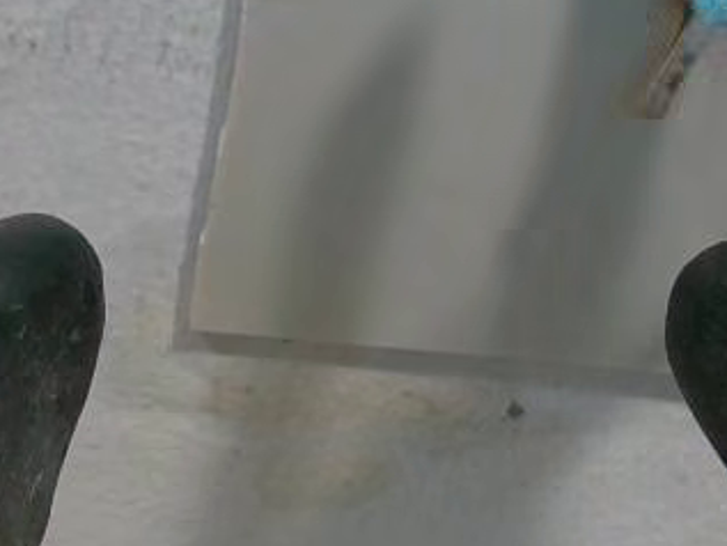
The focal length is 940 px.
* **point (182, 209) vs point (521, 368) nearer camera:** Point (182, 209).
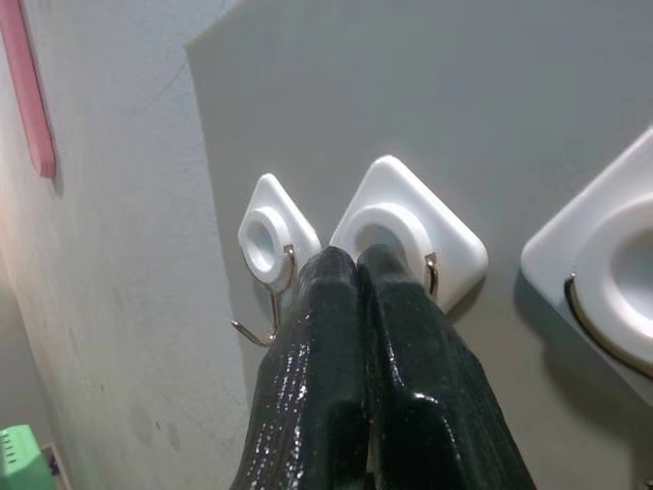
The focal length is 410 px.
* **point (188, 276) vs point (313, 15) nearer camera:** Point (313, 15).
